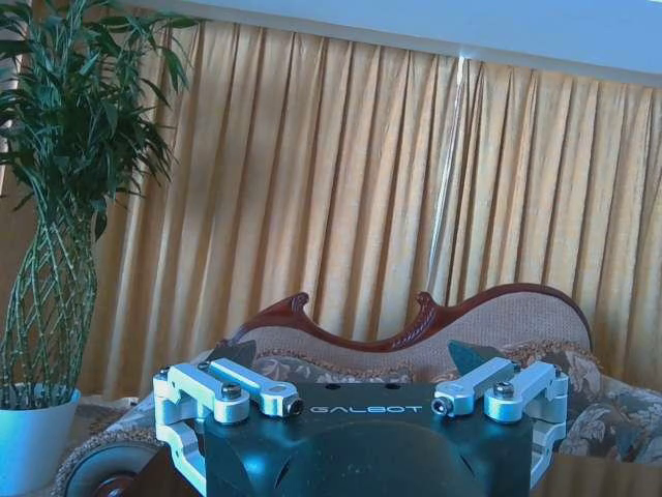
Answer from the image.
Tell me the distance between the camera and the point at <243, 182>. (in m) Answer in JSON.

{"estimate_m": 2.39}

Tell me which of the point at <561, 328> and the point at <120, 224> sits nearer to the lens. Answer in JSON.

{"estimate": "point at <561, 328>"}

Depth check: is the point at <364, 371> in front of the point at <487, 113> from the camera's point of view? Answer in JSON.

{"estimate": true}

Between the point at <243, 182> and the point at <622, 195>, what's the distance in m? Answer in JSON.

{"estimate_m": 2.30}

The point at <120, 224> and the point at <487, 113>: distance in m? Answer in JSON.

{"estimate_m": 2.28}

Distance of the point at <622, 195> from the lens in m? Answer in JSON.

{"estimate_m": 2.48}

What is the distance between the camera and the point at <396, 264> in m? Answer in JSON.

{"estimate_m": 2.39}

